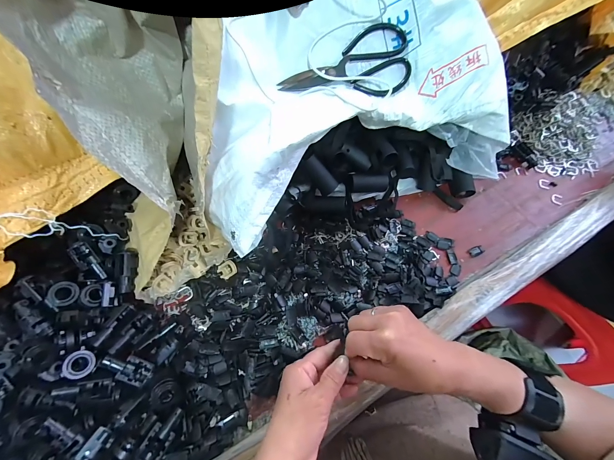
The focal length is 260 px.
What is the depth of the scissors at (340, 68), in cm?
41.0
